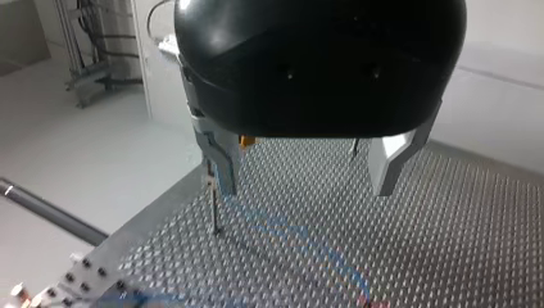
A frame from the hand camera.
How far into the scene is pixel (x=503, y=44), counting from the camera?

47.1 in

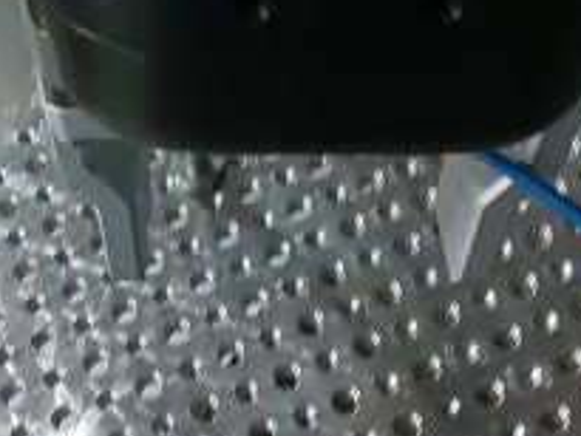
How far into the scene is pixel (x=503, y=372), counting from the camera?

11.1 in

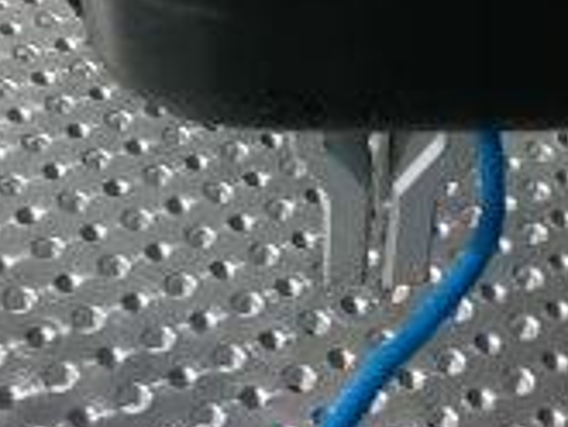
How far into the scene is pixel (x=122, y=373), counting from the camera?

11.0 in

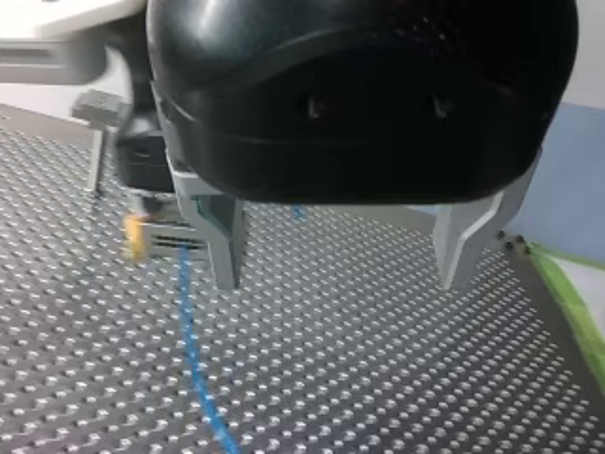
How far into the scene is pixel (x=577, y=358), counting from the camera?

24.6 in

